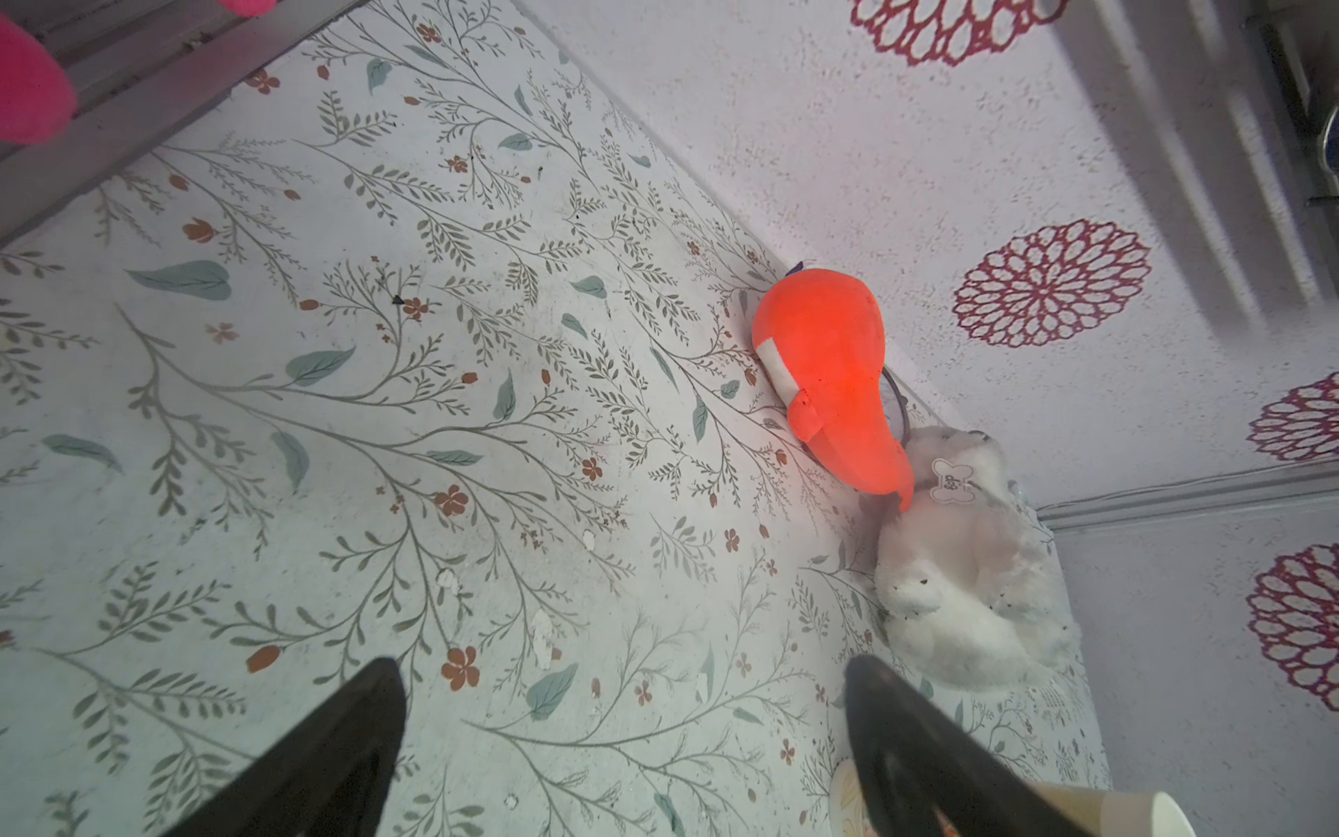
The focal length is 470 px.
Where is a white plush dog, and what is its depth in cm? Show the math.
Location: (969, 585)
Endpoints: (876, 586), (1040, 538)
Span in pixels = sqrt((1040 - 876)^2 + (586 - 538)^2) = 171 px
True span: about 12.6 cm
Distance = focal length * true span / span in pixels = 470 * 12.6 / 171 = 34.6 cm
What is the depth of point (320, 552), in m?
0.205
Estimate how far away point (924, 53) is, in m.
0.392
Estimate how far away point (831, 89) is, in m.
0.426
